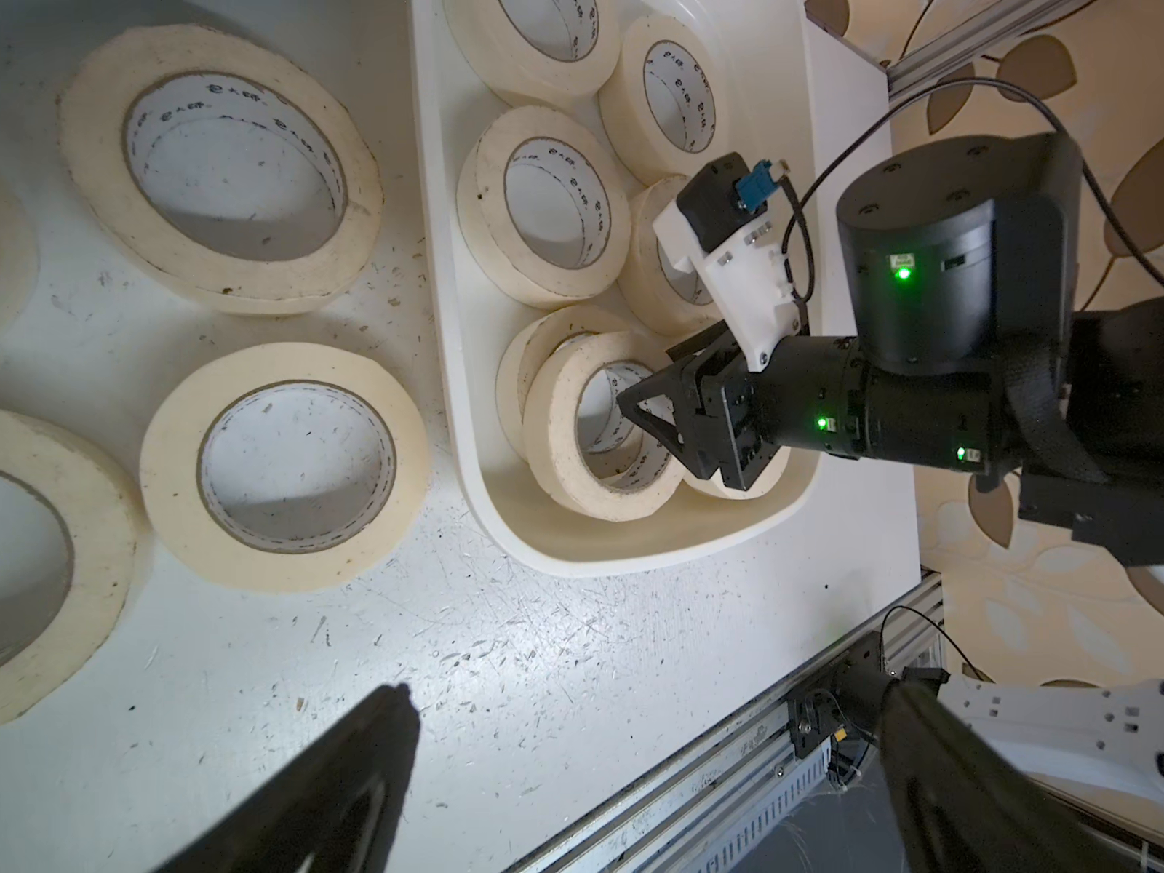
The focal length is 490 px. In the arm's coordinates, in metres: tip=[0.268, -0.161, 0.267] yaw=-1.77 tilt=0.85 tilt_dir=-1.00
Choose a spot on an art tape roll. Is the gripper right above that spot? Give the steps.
Art tape roll: pixel (286, 449)
Going straight down, the gripper lands at: (381, 556)
Offset right in the picture ≈ -0.048 m
Offset up in the picture ≈ 0.058 m
Picture right, in the arm's axes = (cos(yaw), sin(yaw)) = (cos(-1.77), sin(-1.77)) = (-0.198, -0.980)
Picture up, in the arm's axes = (-sin(yaw), cos(yaw)) = (0.980, -0.198)
Move = offset right × picture right + offset up × picture up = -0.048 × (-0.198, -0.980) + 0.058 × (0.980, -0.198) = (0.066, 0.036) m
Goal = tip + move = (0.268, -0.161) + (0.066, 0.036) = (0.334, -0.125) m
Length of the move = √(0.066² + 0.036²) = 0.075 m
Lined up (within 0.02 m)? 0.075 ≥ 0.02, so no
